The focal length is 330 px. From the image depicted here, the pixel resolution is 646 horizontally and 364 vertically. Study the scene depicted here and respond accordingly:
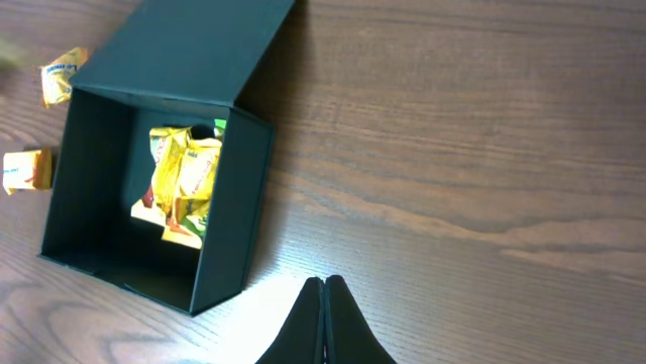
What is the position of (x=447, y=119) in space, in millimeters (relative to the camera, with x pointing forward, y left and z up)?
(300, -117, 55)

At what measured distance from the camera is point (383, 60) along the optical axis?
12.68 inches

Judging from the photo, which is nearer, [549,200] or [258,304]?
[549,200]

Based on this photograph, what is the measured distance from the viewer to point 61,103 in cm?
45.3

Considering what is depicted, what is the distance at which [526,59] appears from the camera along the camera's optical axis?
28.4 cm

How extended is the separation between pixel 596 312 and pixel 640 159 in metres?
0.125

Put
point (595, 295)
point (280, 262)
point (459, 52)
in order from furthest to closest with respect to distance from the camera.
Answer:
point (280, 262)
point (459, 52)
point (595, 295)

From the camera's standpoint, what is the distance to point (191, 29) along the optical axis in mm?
341

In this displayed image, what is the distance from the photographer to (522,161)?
279 millimetres

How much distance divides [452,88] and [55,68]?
47.1 cm

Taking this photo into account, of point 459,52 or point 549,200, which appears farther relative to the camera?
point 459,52

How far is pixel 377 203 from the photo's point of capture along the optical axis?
31.3 centimetres

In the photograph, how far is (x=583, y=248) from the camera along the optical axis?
26.1cm

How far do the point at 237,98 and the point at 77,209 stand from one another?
236mm

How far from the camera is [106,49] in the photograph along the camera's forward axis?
353 mm

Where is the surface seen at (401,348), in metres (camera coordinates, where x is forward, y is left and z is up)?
(0.297, -0.074, -0.153)

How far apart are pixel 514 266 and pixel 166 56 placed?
377mm
